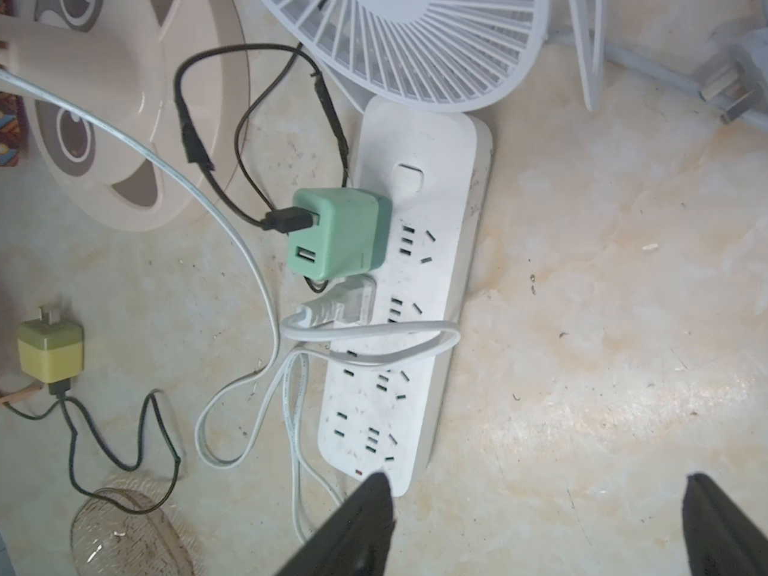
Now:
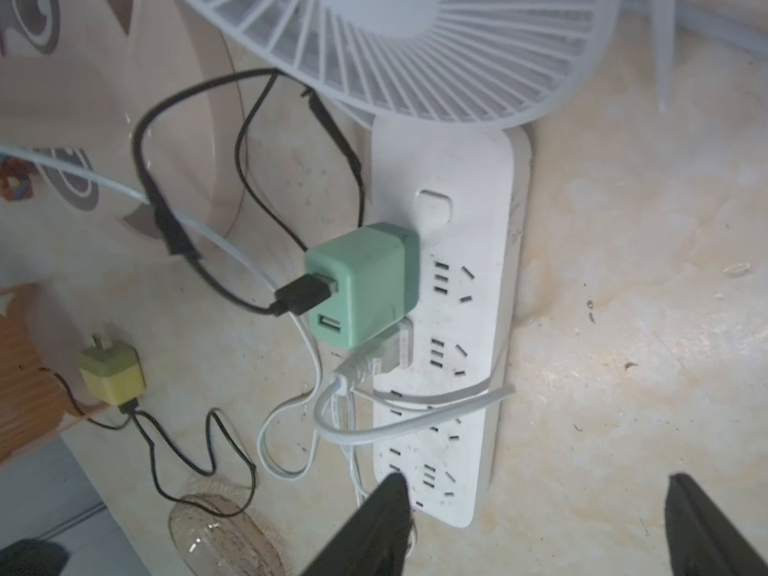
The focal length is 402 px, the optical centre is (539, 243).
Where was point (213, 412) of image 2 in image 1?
[153, 395]
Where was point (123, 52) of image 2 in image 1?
[154, 39]
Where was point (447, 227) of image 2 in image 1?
[416, 195]
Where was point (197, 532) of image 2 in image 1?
[101, 541]
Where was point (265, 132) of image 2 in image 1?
[266, 119]
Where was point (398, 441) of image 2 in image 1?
[346, 404]
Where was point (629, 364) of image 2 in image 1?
[562, 333]
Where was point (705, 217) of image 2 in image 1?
[625, 204]
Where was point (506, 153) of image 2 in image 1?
[471, 136]
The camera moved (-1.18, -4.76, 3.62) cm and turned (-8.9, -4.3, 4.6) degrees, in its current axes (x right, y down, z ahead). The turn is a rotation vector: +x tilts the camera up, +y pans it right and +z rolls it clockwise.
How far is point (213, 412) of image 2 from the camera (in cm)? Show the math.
In image 1: (153, 395)
Lens distortion: small, but non-square pixels can throw off triangulation
Depth by eye ≈ 35.1 cm
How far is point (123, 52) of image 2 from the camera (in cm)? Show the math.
In image 1: (154, 39)
Lens distortion: small, but non-square pixels can throw off triangulation
Depth by eye ≈ 22.3 cm
